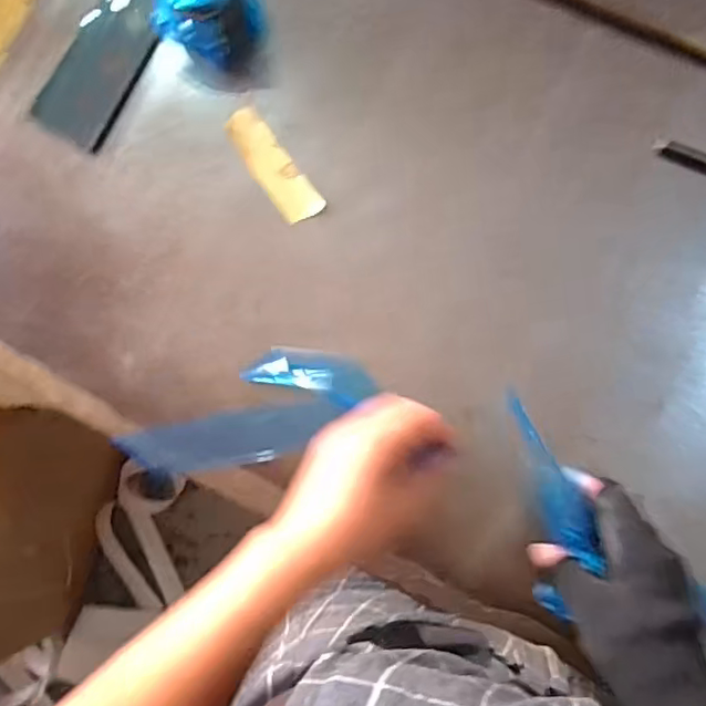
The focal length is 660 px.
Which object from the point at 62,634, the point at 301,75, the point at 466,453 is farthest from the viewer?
the point at 62,634

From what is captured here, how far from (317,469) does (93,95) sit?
1.230ft

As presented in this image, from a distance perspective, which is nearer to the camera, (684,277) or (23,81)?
(684,277)

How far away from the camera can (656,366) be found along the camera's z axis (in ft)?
1.61

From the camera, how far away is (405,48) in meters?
0.52

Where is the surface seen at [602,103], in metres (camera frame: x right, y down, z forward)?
(0.189, -0.188, 0.509)

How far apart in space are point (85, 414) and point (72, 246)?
137mm

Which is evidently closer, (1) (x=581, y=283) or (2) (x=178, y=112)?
(1) (x=581, y=283)

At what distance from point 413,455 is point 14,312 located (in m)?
0.35

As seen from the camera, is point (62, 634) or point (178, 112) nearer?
point (178, 112)

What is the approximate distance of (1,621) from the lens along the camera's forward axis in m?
0.94

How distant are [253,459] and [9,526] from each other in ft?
1.95

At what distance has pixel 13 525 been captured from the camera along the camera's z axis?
3.009ft

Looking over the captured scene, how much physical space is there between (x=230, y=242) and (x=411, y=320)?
0.16 m

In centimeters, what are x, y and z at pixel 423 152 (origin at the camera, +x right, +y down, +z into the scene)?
(5.5, -15.5, 52.1)

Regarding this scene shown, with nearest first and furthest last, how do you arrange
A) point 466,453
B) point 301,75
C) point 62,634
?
point 466,453, point 301,75, point 62,634

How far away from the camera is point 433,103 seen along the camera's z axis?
1.708ft

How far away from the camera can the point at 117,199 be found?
540 millimetres

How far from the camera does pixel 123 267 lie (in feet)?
1.73

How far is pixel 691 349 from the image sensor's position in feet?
1.61

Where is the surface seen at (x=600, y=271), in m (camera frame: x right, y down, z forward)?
(0.186, -0.061, 0.499)

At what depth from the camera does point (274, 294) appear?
1.714 ft

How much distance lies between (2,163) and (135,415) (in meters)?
0.24
